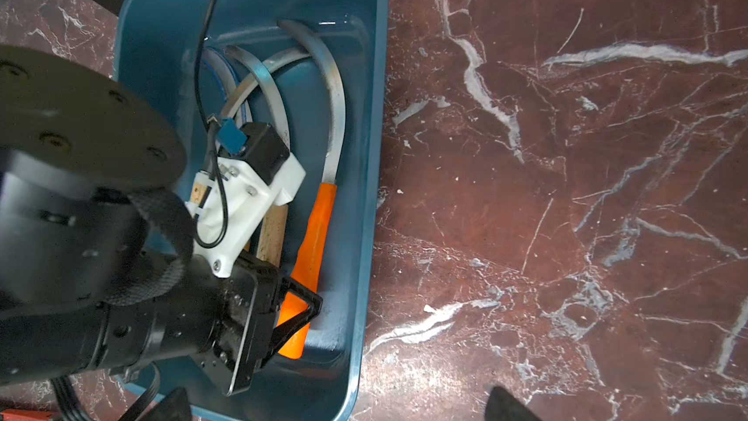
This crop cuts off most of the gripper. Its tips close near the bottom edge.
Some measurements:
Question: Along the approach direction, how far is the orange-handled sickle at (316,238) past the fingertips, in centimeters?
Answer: 17.0

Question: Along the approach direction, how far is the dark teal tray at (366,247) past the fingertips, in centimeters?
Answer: 11.7

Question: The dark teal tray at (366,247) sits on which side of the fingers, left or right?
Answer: right

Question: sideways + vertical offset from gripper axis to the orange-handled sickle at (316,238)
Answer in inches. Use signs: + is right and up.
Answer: (-0.8, -1.3)

